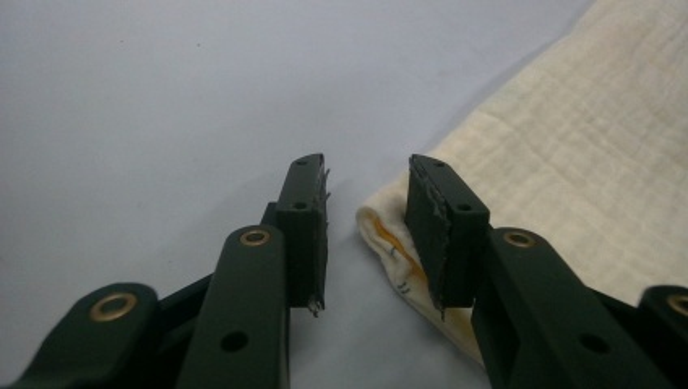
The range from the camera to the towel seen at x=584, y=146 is 0.136 m.
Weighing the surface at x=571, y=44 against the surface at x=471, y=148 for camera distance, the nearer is the surface at x=471, y=148.
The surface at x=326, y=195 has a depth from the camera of 0.116 m.
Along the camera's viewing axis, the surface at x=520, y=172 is 0.128 m out.
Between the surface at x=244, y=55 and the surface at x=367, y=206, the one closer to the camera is the surface at x=367, y=206.
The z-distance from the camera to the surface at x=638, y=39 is 0.168 m.
